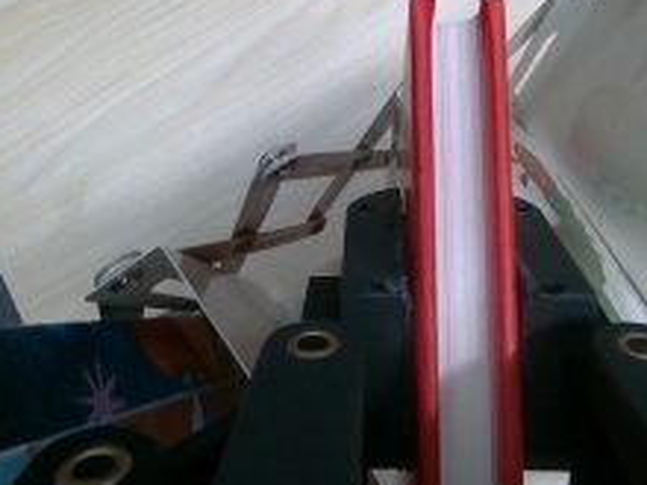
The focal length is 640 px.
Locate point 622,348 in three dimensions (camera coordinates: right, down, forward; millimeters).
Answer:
(34, 12, 70)

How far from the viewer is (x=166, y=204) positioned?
328 millimetres

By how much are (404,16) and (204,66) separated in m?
0.109

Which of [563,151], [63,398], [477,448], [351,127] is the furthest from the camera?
[351,127]

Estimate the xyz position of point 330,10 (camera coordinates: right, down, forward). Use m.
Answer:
(0.004, -0.124, 0.335)

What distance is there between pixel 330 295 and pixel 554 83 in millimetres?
199

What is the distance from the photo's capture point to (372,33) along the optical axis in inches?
13.05

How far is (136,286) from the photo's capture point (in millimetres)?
180

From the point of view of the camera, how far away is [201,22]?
0.338 metres

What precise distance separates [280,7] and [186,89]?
66 mm

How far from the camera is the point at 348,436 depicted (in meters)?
0.060

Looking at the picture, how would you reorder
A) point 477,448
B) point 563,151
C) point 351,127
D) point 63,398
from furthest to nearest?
point 351,127
point 563,151
point 63,398
point 477,448

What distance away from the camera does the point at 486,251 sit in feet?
0.266

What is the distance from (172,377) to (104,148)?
0.179m

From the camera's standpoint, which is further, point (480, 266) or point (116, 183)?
point (116, 183)

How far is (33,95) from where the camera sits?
340 mm

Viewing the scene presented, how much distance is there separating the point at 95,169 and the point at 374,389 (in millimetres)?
284

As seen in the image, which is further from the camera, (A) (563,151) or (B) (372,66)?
(B) (372,66)

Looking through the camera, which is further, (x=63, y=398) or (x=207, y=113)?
(x=207, y=113)

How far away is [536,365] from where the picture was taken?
79 mm

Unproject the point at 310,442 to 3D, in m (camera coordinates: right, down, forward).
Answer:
(-0.001, 0.018, 0.059)

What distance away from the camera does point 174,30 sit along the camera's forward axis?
1.112 feet
